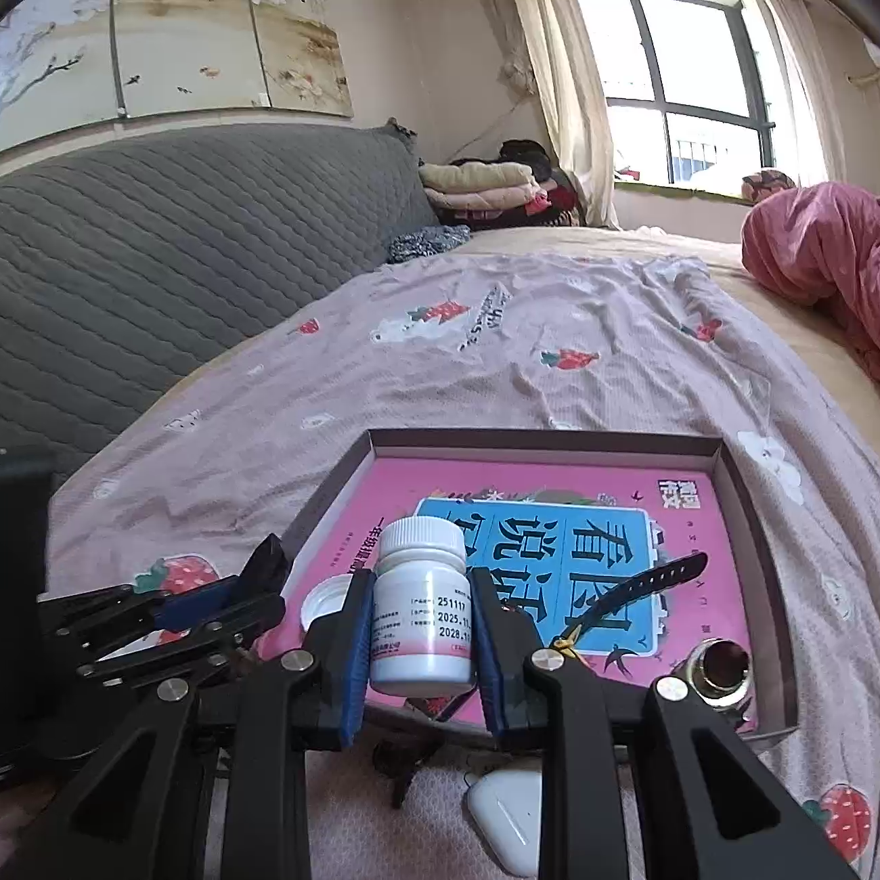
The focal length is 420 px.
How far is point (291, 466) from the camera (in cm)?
38.2
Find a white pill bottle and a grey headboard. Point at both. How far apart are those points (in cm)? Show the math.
White pill bottle: pixel (422, 619), depth: about 9.6 cm
Grey headboard: pixel (170, 230), depth: about 59.0 cm
Gap across the image: about 70.5 cm
Depth gap = 59.0 - 9.6 = 49.4 cm
Total distance = sqrt(gap across the image^2 + depth gap^2) = sqrt(70.5^2 + 49.4^2) = 86.1 cm
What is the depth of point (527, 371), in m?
0.45
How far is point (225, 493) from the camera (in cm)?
36.0
